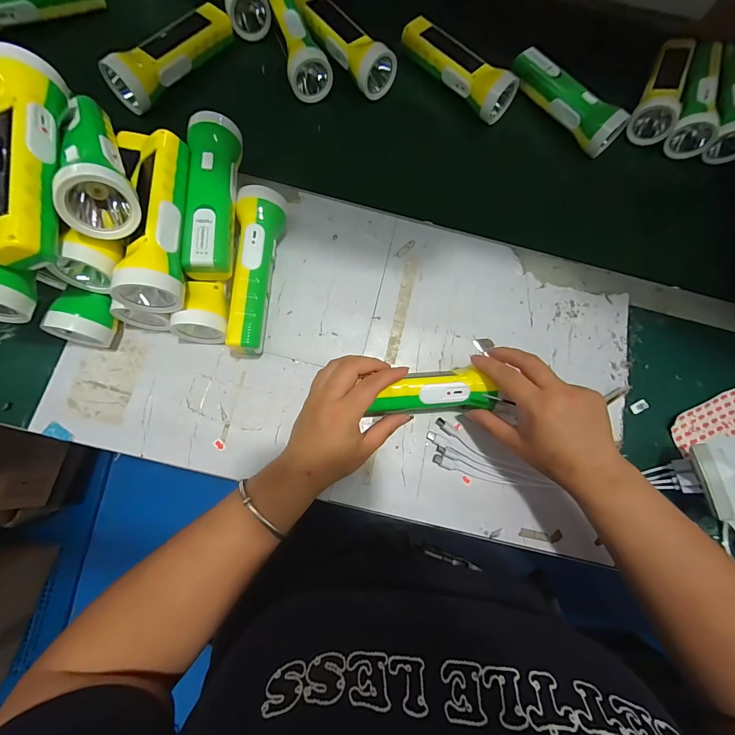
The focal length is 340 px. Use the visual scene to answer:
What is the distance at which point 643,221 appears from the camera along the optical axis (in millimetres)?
562

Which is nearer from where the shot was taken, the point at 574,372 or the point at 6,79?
the point at 6,79

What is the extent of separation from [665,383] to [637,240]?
12.95 inches

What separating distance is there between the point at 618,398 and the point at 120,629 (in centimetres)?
49.2

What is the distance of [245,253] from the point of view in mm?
333

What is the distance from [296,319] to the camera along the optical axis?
37.3 cm

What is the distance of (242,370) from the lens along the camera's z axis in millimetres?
356

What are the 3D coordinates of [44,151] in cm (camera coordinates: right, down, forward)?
(-24.8, -16.6, 26.0)

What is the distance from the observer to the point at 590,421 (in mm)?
270

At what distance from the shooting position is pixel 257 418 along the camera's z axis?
34.7 cm

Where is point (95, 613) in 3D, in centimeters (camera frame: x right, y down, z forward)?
(-19.4, 17.6, 24.1)

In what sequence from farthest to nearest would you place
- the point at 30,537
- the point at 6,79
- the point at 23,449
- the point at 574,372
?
1. the point at 30,537
2. the point at 23,449
3. the point at 574,372
4. the point at 6,79

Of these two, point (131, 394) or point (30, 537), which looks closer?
point (131, 394)

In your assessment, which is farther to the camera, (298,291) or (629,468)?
(298,291)

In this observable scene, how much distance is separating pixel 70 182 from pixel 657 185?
0.725 meters

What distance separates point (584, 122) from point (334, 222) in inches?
13.71

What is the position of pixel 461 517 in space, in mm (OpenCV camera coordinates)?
(95, 151, 341)

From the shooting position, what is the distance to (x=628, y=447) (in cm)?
36.5

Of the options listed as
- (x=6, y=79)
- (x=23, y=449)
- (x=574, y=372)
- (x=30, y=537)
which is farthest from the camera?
(x=30, y=537)

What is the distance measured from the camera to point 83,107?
30.8cm

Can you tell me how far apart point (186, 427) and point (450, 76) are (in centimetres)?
53.6

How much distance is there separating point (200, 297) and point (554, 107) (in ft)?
1.666

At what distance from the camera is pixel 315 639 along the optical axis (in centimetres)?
25.8
